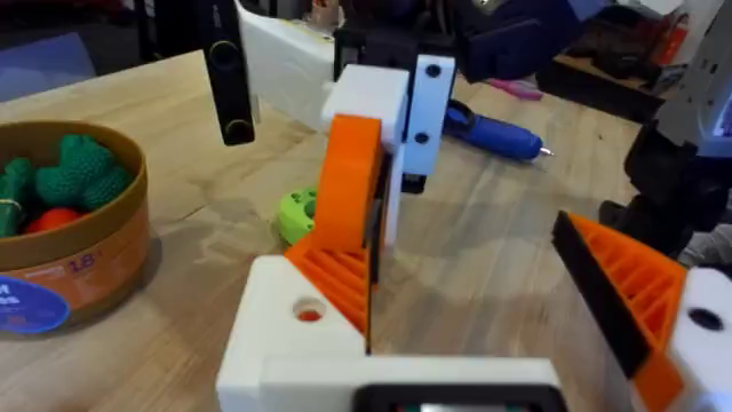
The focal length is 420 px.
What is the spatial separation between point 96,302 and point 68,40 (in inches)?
60.09

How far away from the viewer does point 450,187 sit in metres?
0.531

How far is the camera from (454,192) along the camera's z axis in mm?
523

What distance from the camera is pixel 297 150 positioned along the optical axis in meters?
0.535

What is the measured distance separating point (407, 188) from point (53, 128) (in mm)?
276

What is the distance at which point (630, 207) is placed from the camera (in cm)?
42.3

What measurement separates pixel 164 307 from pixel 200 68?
0.486 m

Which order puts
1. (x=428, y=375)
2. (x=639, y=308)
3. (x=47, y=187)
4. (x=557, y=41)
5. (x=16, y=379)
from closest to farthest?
(x=428, y=375) → (x=639, y=308) → (x=16, y=379) → (x=47, y=187) → (x=557, y=41)

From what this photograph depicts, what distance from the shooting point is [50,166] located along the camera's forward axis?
0.327 m

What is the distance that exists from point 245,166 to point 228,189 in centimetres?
5.0

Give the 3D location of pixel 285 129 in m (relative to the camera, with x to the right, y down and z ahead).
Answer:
(-0.106, -0.110, 0.570)

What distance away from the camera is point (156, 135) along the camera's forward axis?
1.656ft

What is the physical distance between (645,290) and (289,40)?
0.220 m

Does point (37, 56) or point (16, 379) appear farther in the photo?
point (37, 56)

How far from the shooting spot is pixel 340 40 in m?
0.218

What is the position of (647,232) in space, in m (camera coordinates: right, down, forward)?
(0.275, 0.022, 0.402)

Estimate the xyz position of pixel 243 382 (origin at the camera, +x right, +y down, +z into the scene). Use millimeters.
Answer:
(-26, 37, 90)

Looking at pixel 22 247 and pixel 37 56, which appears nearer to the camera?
pixel 22 247

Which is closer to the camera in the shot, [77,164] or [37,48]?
[77,164]

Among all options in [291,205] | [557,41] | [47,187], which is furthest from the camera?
[291,205]

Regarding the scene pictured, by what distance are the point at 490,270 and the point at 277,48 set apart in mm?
291

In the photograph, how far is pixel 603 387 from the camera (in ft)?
1.092

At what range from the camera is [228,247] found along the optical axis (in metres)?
0.381
